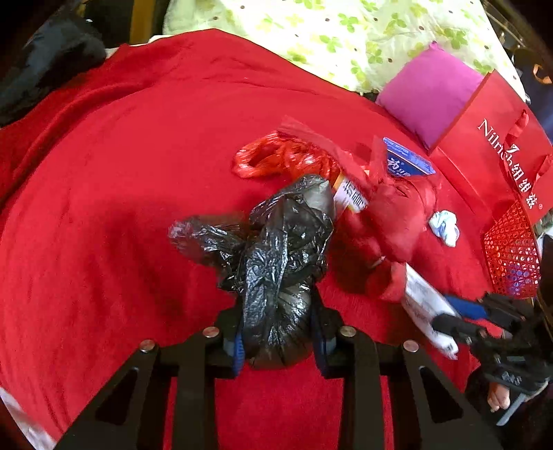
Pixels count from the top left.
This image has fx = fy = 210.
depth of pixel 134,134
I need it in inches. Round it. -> 7 inches
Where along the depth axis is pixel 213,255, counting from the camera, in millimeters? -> 112 millimeters
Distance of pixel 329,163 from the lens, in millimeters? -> 172 millimeters
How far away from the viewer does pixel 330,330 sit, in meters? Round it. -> 0.08 meters
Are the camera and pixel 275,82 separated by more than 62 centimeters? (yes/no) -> no
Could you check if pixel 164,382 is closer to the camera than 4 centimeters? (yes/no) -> no
